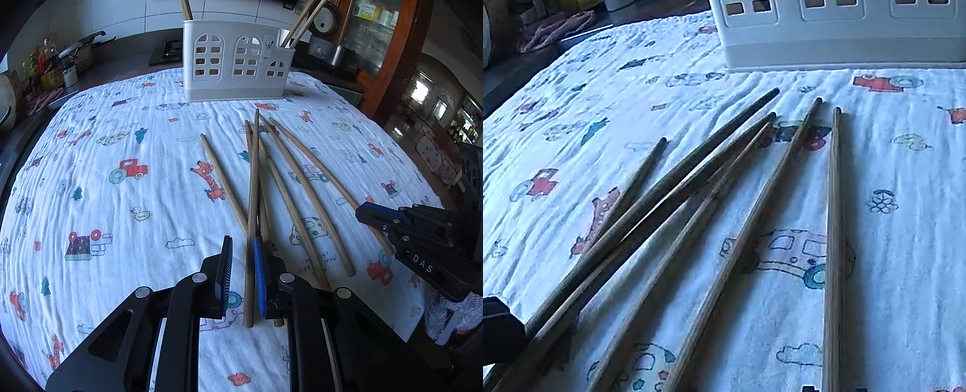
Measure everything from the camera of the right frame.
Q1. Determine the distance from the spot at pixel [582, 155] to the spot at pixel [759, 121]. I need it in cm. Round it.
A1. They're about 13 centimetres apart.

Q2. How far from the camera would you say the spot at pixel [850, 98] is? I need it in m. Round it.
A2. Estimated at 0.26 metres.

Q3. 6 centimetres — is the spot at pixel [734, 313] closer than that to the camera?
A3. no

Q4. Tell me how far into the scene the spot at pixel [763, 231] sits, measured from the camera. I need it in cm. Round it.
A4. Somewhere near 19 centimetres.

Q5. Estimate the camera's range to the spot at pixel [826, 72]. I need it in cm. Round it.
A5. It's about 31 centimetres away.

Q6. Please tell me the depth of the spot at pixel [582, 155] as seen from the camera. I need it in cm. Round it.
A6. 31 centimetres or so.

